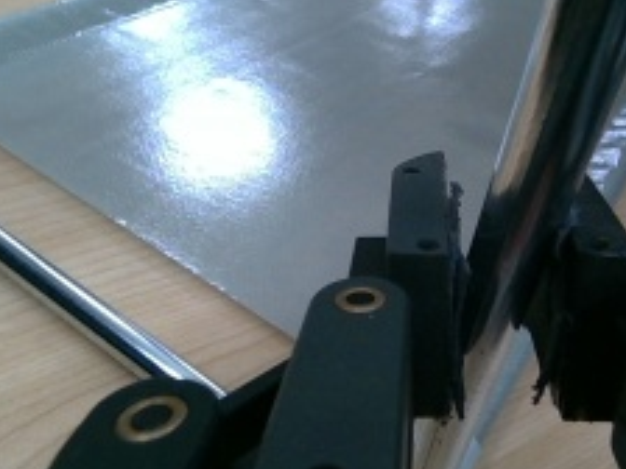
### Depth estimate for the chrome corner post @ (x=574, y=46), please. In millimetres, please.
63 millimetres

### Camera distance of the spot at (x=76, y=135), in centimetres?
24.7 centimetres

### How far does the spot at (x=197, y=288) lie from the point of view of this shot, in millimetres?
195 millimetres

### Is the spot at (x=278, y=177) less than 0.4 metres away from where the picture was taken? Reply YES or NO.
YES

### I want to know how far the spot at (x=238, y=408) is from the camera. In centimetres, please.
7.1 centimetres

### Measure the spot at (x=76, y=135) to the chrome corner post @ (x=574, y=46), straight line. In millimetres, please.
219 millimetres

